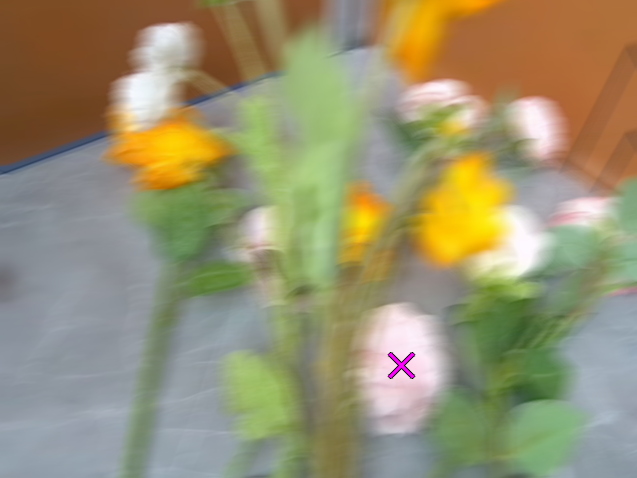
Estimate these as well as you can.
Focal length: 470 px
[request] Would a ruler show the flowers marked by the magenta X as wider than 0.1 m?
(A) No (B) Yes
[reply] (A) No
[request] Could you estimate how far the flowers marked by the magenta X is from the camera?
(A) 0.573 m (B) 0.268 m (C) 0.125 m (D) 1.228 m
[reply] (B) 0.268 m
